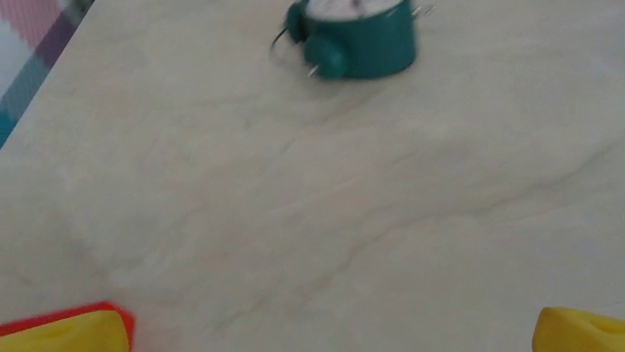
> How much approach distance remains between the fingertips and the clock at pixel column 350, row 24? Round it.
It's 23cm.
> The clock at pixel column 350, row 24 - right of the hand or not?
yes
